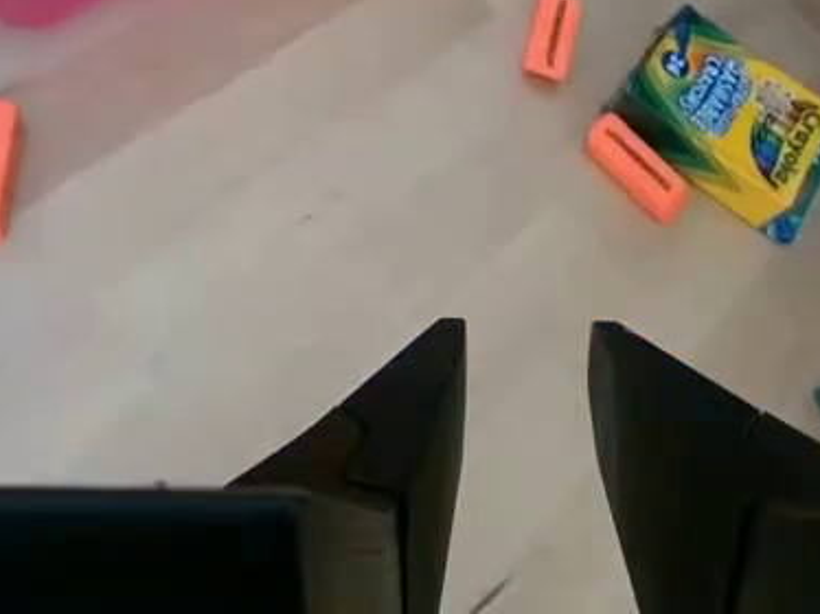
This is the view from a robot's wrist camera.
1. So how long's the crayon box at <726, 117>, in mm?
around 110mm
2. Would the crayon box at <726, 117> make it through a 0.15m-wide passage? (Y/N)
Y
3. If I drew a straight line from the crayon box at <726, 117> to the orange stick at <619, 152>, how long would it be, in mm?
around 54mm
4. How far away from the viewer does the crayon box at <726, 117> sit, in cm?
around 34.4cm
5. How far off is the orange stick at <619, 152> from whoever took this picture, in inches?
around 13.8in
